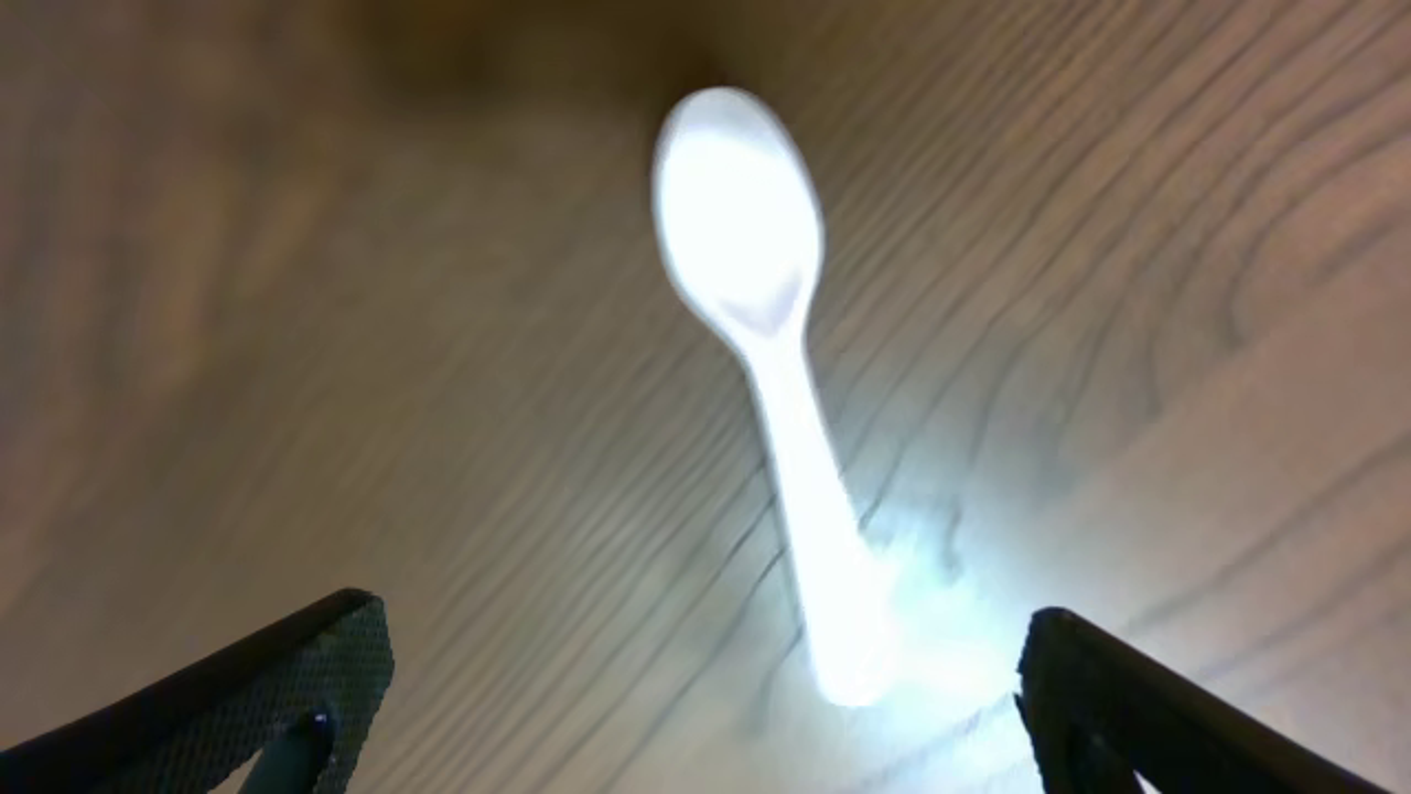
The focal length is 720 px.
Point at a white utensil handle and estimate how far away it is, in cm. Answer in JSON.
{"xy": [841, 581], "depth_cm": 19.0}
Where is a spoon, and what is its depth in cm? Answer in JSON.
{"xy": [733, 188], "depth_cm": 15.6}
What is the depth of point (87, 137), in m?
0.156
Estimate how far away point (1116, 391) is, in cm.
17.4
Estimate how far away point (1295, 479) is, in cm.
18.0
